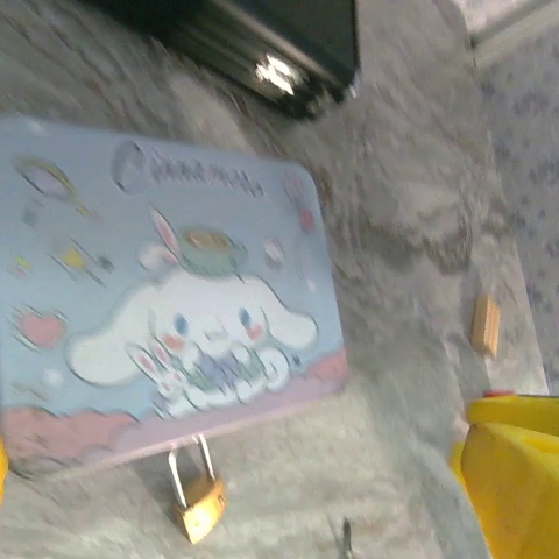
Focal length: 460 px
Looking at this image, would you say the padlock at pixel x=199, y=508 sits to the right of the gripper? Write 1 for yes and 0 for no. 0
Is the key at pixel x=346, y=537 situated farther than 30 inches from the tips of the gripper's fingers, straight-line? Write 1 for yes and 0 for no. 0
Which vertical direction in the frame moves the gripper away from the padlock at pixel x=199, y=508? up
